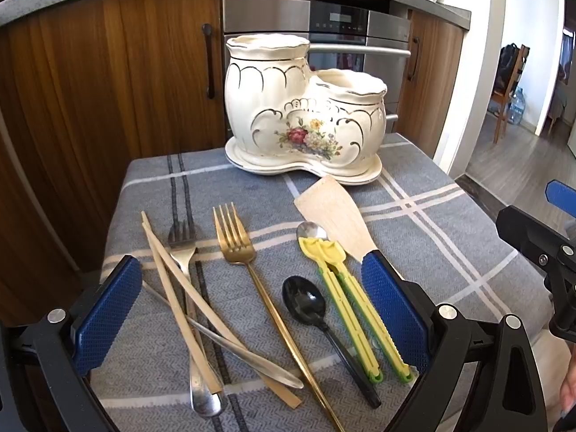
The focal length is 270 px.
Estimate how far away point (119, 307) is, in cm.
8.3
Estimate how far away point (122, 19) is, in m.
0.376
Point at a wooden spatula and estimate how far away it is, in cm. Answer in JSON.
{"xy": [335, 216], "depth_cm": 24.7}
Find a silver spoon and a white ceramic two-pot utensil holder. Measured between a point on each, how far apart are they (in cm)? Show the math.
Silver spoon: pixel (308, 231), depth ≈ 23.8 cm
White ceramic two-pot utensil holder: pixel (304, 114), depth ≈ 25.5 cm
Offset across the image ≈ 11.0 cm
Depth offset = 25.5 − 23.8 = 1.7 cm
Distance = √(offset across the image² + depth offset²) = √(11.0² + 1.7²) = 11.1 cm
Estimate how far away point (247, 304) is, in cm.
18.9
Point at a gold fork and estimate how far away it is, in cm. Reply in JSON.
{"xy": [253, 278], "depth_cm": 20.5}
